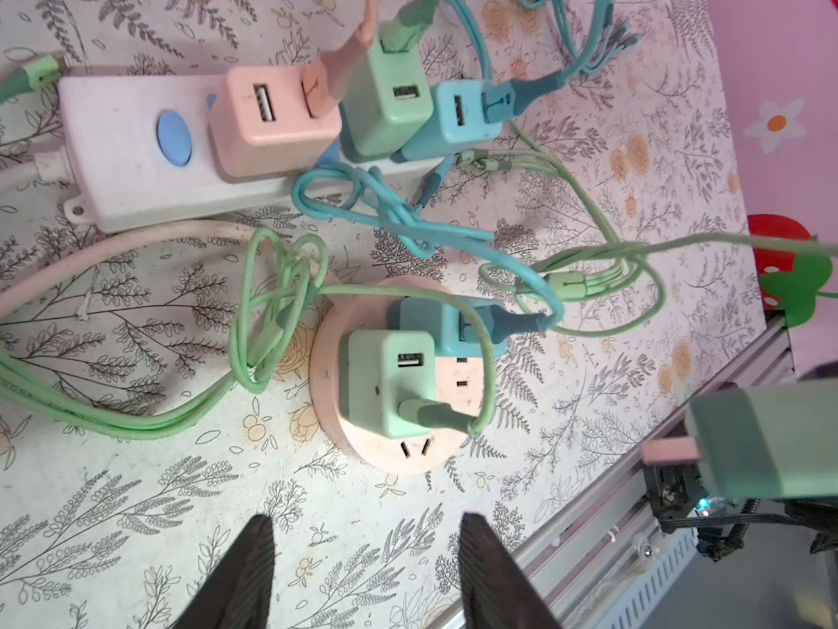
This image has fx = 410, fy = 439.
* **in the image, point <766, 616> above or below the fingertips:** below
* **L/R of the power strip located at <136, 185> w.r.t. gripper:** left
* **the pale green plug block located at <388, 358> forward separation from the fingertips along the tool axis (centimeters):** 7
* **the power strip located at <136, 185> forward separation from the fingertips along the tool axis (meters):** 0.10
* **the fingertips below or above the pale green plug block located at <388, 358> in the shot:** below
